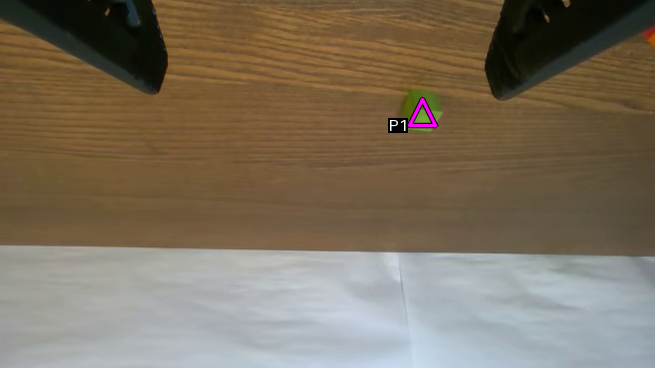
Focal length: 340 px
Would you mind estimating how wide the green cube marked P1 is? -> around 3.9 cm
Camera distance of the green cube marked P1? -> around 31.4 cm
